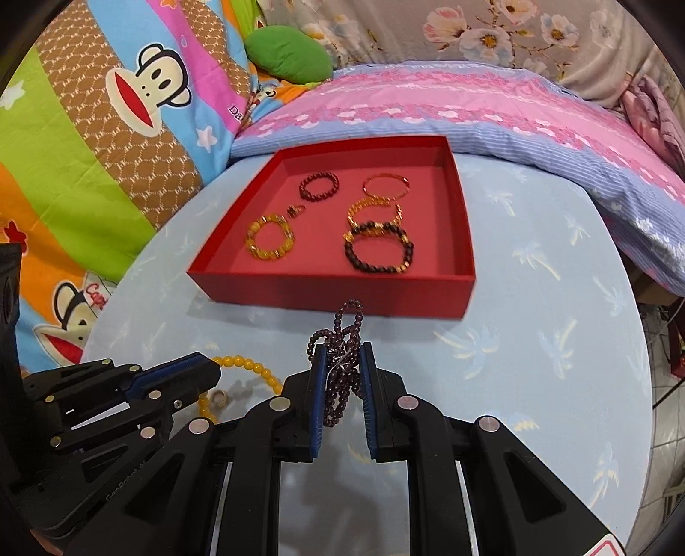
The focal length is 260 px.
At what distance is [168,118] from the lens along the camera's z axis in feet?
1.09

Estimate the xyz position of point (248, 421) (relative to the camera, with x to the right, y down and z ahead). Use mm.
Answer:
(-29, 40, 68)

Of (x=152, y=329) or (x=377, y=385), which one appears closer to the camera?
(x=377, y=385)

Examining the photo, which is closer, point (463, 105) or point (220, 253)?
point (220, 253)

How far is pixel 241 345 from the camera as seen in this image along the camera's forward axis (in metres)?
0.22

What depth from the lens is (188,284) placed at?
0.926ft

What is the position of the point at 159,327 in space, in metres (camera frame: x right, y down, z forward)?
(-0.215, 0.047, 0.251)

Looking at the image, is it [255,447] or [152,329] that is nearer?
[255,447]

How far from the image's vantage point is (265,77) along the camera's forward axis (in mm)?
663

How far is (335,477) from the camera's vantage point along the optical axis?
0.14 m

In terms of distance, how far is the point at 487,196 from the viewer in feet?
0.87

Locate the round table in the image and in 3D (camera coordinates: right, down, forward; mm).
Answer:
(535,325), at (149, 29, 167)

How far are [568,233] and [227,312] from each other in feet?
1.22

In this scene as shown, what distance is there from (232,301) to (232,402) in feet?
0.32

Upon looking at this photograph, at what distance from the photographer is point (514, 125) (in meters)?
0.32

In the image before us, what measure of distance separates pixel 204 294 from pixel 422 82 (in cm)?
75.7

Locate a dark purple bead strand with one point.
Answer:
(341,342)

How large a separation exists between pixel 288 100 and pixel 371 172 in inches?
20.67

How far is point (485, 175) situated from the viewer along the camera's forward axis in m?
0.29
